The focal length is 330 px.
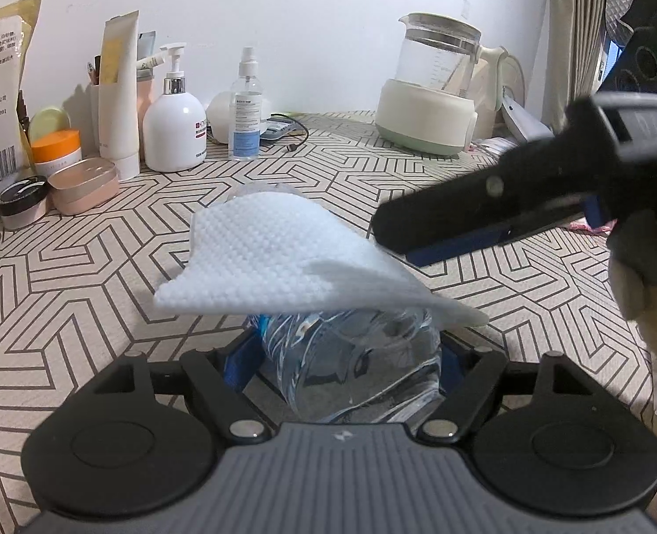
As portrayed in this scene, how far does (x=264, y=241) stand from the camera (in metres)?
0.119

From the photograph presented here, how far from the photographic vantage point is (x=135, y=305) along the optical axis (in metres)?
0.167

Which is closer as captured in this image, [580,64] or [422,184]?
[422,184]

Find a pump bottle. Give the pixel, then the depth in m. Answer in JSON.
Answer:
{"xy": [172, 126], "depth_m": 0.289}

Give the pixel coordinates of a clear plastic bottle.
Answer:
[360,364]

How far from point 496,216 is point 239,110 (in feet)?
1.061

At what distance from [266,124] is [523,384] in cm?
41.9

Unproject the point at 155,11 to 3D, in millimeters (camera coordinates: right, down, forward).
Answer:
(-255, -364, 315)

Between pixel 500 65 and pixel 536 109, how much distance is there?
8.217 feet

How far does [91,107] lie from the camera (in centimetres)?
31.6

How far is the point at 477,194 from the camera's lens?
8.2 centimetres

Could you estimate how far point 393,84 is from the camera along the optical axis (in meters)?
0.455

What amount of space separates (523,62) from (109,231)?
2.710 m

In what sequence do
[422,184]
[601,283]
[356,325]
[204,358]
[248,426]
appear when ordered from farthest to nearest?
1. [422,184]
2. [601,283]
3. [356,325]
4. [204,358]
5. [248,426]

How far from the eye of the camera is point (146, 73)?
0.910 feet

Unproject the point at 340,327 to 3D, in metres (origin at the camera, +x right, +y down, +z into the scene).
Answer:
(0.004, 0.020, 0.109)

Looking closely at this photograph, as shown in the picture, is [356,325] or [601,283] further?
[601,283]

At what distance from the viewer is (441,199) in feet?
0.286

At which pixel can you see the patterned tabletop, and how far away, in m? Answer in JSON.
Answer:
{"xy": [95, 265], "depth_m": 0.187}

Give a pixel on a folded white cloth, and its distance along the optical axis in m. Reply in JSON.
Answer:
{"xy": [275, 262], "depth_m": 0.112}

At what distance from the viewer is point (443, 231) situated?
0.090m
